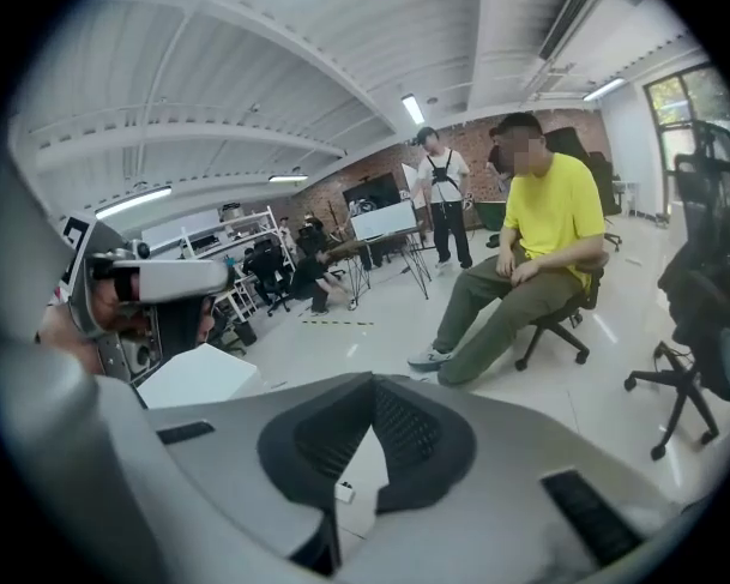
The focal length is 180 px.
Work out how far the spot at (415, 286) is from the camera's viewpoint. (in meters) 2.17
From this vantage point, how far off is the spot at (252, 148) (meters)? 2.39
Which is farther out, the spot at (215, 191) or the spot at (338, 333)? spot at (215, 191)
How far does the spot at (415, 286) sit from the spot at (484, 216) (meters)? 2.53
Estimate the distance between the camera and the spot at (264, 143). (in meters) 2.43
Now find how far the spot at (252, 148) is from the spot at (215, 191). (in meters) 1.40
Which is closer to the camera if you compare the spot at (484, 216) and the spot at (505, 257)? spot at (505, 257)
